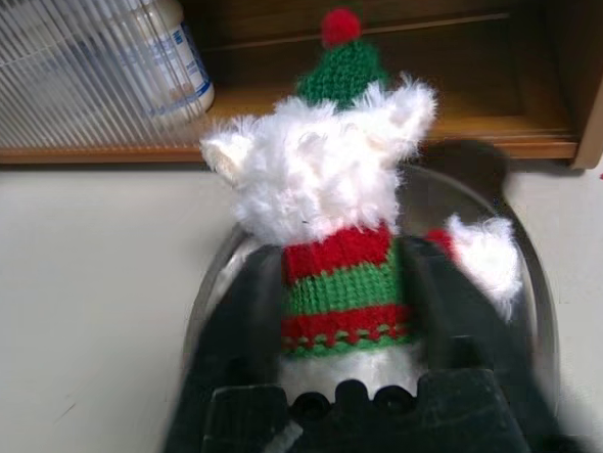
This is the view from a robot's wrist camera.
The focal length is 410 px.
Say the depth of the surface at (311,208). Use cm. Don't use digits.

eleven centimetres

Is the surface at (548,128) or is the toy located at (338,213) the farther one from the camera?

the surface at (548,128)

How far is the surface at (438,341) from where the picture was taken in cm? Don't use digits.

eight centimetres

